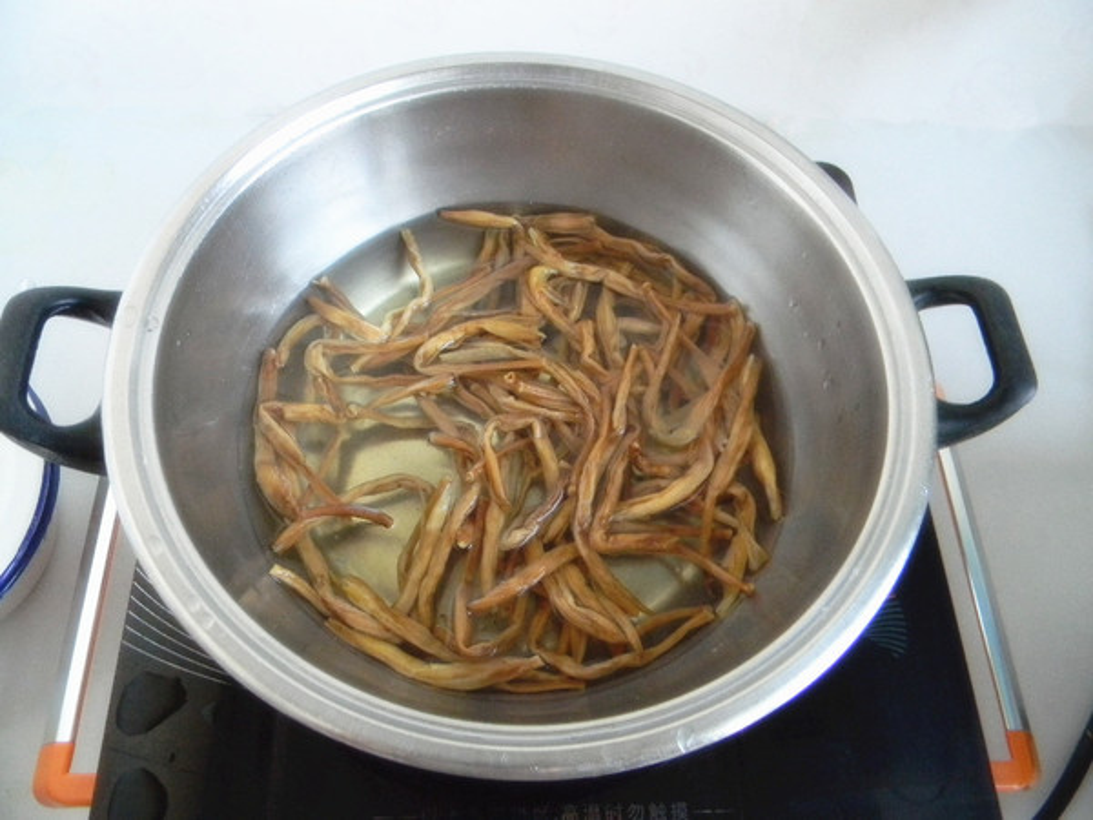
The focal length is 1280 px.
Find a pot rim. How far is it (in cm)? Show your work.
Location: (518, 740)
Opposite edges: (110, 434), (926, 485)
Size in pixels = sqrt((926 - 110)^2 + (485 - 434)^2) = 818 px
Real size: about 28.3 cm
Depth = focal length * real size / size in pixels = 1280 * 28.3 / 818 = 44.3 cm
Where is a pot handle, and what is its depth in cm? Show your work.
Location: (997, 350)
Opposite edges: (968, 277), (995, 425)
Size in pixels = sqrt((995 - 968)^2 + (425 - 277)^2) = 150 px
Real size: about 5.7 cm
Depth = focal length * real size / size in pixels = 1280 * 5.7 / 150 = 48.6 cm
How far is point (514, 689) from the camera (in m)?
0.49
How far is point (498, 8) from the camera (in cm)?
68.3
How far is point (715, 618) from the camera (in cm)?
51.5
